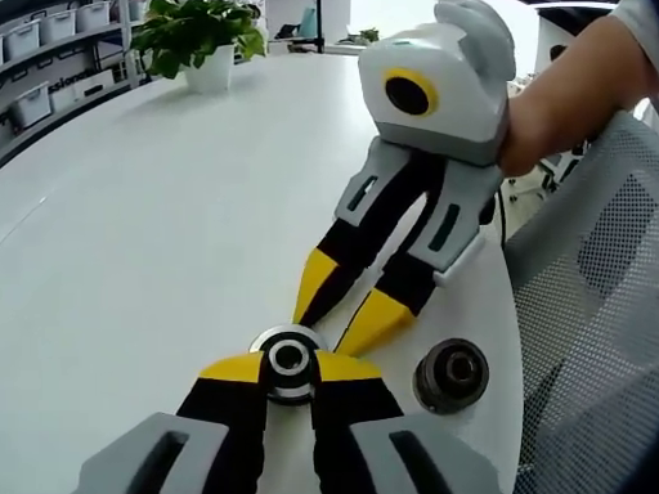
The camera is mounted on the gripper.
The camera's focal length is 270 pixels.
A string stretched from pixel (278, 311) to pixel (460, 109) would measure 15.1 centimeters.
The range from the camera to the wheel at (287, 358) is 13.4 centimeters.
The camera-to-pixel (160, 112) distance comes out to 48.8 centimeters.
